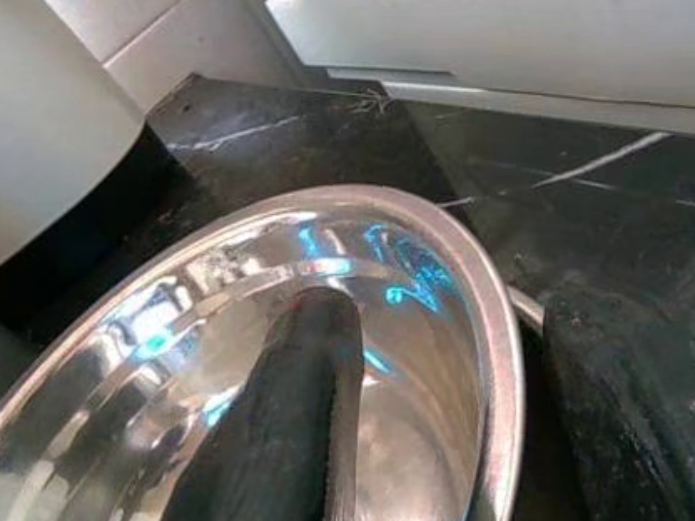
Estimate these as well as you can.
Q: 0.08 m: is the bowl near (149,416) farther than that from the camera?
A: yes
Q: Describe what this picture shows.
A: A close view of a shiny metal bowl on a dark surface in a corner, with a black gripper finger reaching into it and pale objects and tiles behind.
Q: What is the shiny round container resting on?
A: It is resting on a black surface with white veins.
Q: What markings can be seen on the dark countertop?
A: It has thin white streaks running across it, like the veins in marble.
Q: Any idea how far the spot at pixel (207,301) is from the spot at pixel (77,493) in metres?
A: 0.06
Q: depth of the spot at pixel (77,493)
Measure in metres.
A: 0.17
